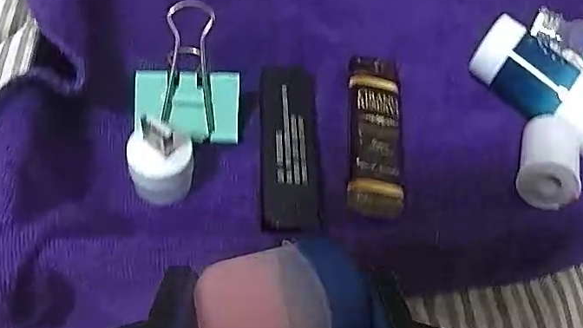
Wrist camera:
With x increasing toward the image's left edge, which of the mint binder clip or the white roll has the smaller x? Format: JSON
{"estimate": "the white roll"}
On the horizontal interval spanning the centers of the black bar at (290, 151) and the white roll, which end, right or left, is the white roll at? Format: JSON
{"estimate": "right"}
To pan the camera from the mint binder clip toward the brown bar at (376, 147), which way should it not turn, right or left? Format: JSON
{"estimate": "left"}
To spot the blue-white tube near the end of an edge-to-edge sweep of the photo, should the sweep begin at the right or left edge? Format: JSON
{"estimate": "left"}
From the camera's view, is it untrue that the blue-white tube is not to the left of the black bar at (290, 151)? Format: JSON
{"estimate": "no"}
